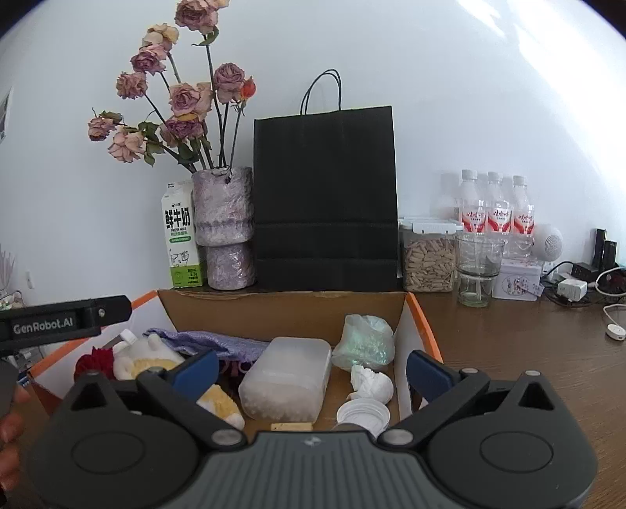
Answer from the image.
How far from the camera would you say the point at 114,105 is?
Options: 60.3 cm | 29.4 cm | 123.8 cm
60.3 cm
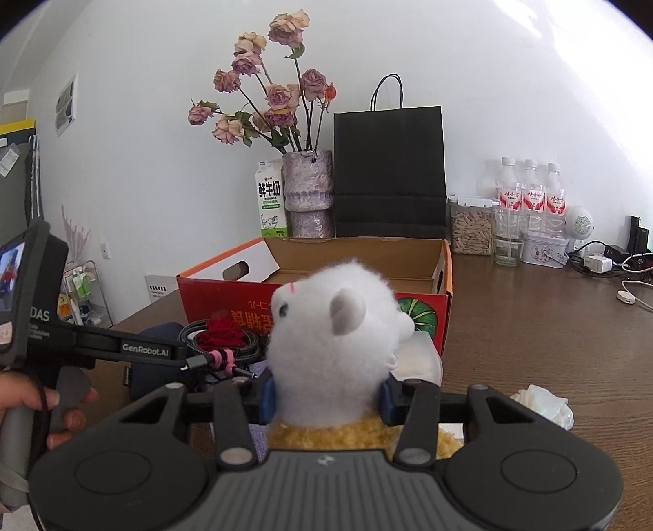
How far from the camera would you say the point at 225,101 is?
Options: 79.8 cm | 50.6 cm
79.8 cm
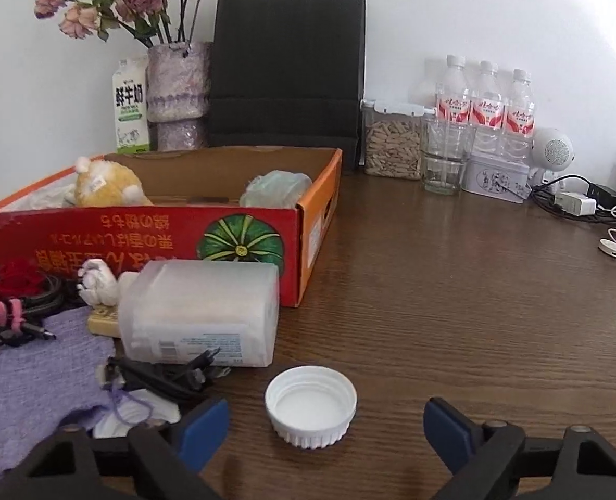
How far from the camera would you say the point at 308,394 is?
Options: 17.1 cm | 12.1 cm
17.1 cm
